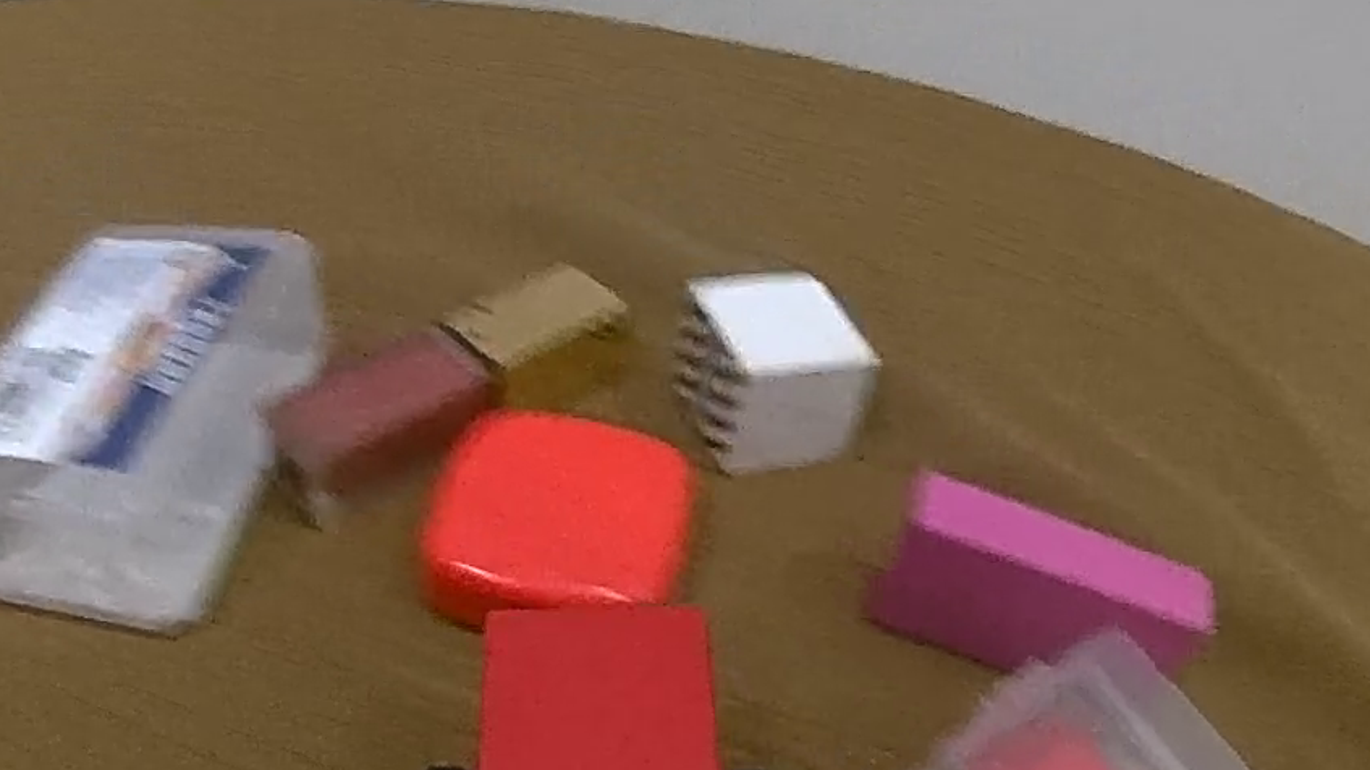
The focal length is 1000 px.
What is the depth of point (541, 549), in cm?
17.8
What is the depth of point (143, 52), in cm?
36.0
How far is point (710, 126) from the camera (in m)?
0.33
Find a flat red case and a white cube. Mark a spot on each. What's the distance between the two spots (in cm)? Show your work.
Flat red case: pixel (560, 526), depth ≈ 18.2 cm
White cube: pixel (783, 369), depth ≈ 20.0 cm
Gap in the image plane ≈ 5.5 cm
Depth gap = 20.0 − 18.2 = 1.8 cm
Straight-line distance = √(gap in the image plane² + depth gap²) = √(5.5² + 1.8²) = 5.8 cm
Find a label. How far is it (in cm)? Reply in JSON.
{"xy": [120, 426], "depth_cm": 16.8}
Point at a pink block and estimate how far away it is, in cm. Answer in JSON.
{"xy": [1042, 583], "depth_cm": 16.2}
